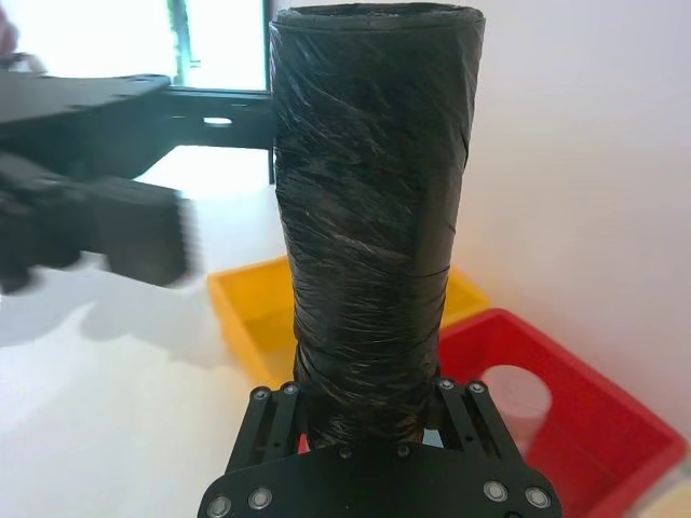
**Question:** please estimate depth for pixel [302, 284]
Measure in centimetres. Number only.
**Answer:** 11.9

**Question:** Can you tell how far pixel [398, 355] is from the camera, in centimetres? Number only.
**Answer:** 12.3

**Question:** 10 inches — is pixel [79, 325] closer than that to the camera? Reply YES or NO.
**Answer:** NO.

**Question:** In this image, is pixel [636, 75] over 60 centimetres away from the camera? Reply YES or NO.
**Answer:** NO.

